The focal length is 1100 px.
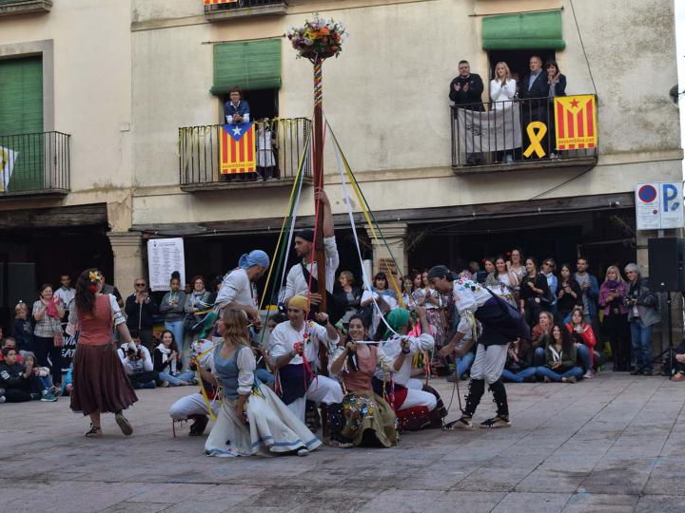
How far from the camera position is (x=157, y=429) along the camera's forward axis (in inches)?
466

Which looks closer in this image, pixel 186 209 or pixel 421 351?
pixel 421 351

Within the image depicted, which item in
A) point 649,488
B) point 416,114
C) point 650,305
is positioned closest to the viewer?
point 649,488

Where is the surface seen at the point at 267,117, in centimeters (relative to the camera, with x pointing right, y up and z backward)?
(-145, 271, -2150)

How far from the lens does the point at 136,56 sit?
71.4ft

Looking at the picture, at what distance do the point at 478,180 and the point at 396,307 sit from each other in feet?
29.5

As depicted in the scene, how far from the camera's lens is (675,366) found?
634 inches

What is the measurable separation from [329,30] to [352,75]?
9.87 m

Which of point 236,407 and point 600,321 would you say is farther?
point 600,321

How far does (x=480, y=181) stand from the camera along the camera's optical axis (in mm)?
19751

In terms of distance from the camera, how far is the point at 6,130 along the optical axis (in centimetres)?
2272

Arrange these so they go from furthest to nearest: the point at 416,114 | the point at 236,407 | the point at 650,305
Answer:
the point at 416,114, the point at 650,305, the point at 236,407

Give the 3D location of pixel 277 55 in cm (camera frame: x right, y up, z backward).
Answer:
(-123, 379, -2081)

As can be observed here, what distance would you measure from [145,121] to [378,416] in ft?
43.1

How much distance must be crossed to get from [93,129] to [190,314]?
4989mm

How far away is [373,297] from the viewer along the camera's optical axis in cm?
1071

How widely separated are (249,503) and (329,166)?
13.7 m

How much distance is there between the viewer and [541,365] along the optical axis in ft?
53.3

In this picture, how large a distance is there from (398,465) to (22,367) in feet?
30.2

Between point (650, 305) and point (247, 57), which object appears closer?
point (650, 305)

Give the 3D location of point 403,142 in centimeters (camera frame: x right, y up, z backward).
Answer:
(113, 210, -2020)

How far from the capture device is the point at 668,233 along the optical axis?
18.8m

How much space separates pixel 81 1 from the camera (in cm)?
2212
